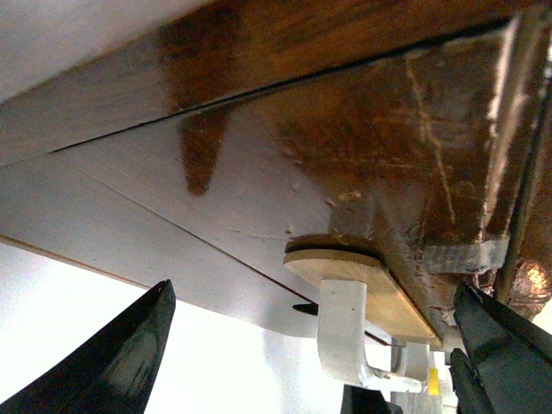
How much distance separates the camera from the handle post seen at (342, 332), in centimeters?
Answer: 10.3
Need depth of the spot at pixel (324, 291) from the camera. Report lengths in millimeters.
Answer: 109
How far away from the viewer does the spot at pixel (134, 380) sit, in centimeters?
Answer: 8.0
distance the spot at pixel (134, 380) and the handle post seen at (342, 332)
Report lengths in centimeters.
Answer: 5.8
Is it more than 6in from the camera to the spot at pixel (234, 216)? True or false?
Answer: false
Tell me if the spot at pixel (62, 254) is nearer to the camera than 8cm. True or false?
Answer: false
